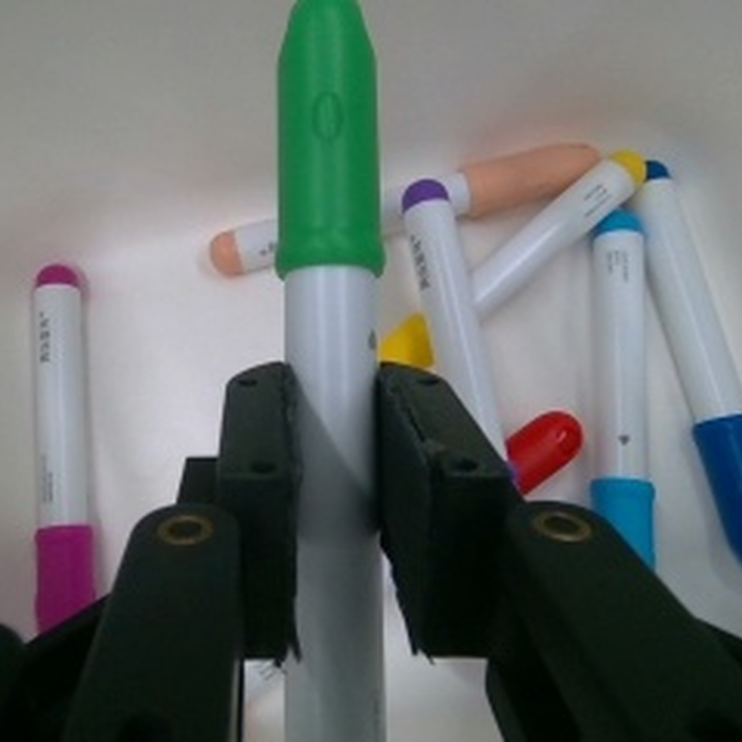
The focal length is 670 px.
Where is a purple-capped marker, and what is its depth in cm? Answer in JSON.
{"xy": [57, 449], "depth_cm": 21.3}
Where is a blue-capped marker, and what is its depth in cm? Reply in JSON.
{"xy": [712, 384], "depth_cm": 20.1}
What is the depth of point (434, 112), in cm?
21.0
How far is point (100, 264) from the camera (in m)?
0.234
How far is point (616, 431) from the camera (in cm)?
19.7
